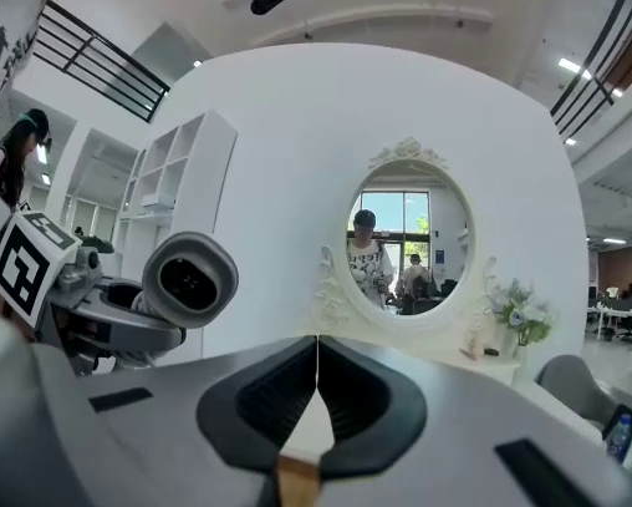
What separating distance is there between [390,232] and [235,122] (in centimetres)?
114.8

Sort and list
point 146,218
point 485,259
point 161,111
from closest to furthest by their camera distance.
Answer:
point 485,259, point 146,218, point 161,111

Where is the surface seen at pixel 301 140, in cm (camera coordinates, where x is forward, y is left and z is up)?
(80.8, 6.9, 54.1)

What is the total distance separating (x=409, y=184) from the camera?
0.643 metres

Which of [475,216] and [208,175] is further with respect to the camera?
[208,175]

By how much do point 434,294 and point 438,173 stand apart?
435 millimetres

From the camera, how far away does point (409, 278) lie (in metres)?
0.627

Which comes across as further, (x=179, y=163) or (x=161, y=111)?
(x=161, y=111)

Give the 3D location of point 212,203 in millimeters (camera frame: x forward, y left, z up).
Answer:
(936, 573, 269)

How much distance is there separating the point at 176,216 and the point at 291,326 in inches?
28.97

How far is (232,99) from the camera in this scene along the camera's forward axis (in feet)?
3.490

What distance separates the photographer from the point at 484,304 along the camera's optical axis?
0.485 metres

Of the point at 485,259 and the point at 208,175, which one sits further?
the point at 208,175

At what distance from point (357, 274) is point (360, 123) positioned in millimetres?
648

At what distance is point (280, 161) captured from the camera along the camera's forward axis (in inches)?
32.94

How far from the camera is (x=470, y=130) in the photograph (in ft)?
1.786

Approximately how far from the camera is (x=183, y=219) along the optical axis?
0.799m

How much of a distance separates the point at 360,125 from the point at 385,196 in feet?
1.156

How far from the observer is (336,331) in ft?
2.145

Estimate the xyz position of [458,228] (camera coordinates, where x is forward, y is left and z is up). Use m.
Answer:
(0.574, -0.509, 0.083)

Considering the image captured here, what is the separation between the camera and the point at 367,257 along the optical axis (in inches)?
26.64

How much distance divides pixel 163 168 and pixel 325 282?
1.120 m

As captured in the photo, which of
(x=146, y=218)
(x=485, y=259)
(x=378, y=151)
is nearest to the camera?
(x=485, y=259)
